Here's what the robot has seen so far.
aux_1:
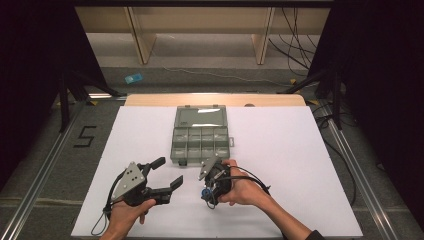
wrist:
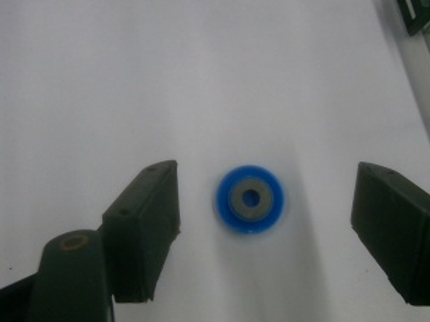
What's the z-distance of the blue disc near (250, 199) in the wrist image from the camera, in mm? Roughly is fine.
131 mm.
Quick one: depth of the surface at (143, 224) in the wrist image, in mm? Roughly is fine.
68 mm.
